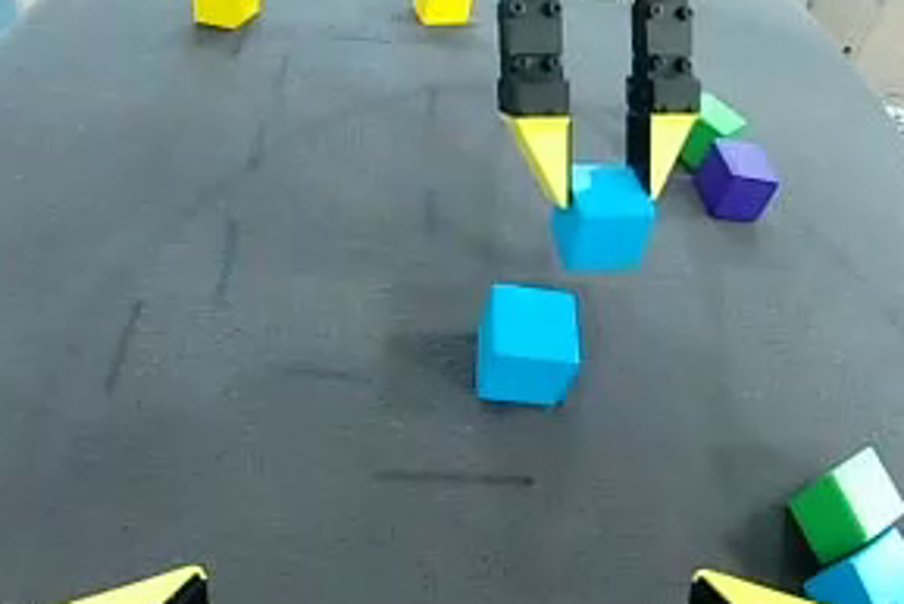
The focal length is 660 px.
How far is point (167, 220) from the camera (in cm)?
26.6
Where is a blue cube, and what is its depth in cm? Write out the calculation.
Pixel: (530, 333)
Opposite edges: (525, 401), (534, 288)
Apparent span = sqrt((534 - 525)^2 + (401 - 288)^2) = 113 px
True span: about 4.0 cm
Distance = focal length * true span / apparent span = 660 * 4.0 / 113 = 23.4 cm
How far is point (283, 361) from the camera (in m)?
0.236
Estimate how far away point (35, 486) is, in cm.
19.1
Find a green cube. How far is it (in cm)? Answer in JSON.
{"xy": [849, 505], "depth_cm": 20.1}
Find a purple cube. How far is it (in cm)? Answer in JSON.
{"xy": [739, 183], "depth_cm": 29.8}
